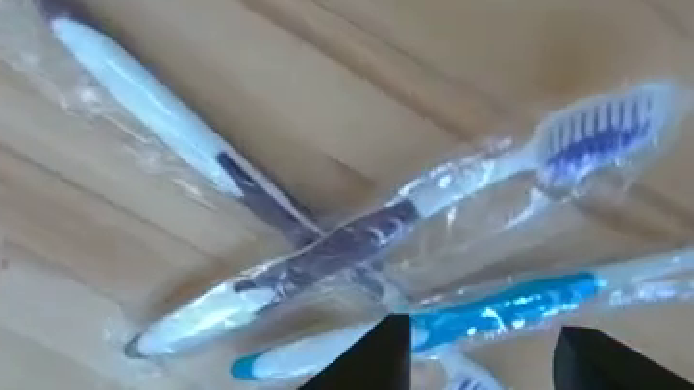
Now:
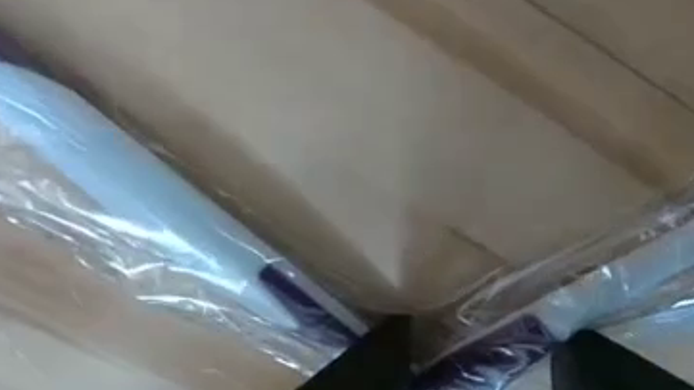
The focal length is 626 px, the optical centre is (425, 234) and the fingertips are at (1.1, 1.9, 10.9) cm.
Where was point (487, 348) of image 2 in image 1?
[370, 224]
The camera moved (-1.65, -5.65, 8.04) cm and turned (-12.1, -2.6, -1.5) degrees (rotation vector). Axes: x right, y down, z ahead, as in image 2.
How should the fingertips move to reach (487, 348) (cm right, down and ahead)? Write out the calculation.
In image 1: (370, 224)
Lens distortion: small
Corrected for the turn = (370, 224) rotated by (12.1, 2.6, 1.5) degrees = (400, 88)
Disparity in y = 88 - 348 = -260 px
Pixels from centre = 88 - 234 = -146 px
Depth = (focal length · move down - pixels from centre · move ahead) / disparity = (626 · (-5.65) - (-146) · 8.04) / (-260) = (-3536.9 - (-1173.84)) / (-260) = -2363.06 / (-260) = 9.1 cm
Right of the camera = (x - centre x) · depth / focal length = (487 - 425) · 9.1 / 626 = 0.9 cm
Down from the camera = (y - centre y) · depth / focal length = (348 - 234) · 9.1 / 626 = 1.7 cm
From the fingertips = (right, down, depth) - fingertips = (0.9, 1.7, 9.1) - (1.1, 1.9, 10.9) = (-0.2, -0.2, -1.8) cm
Between the fingers? yes
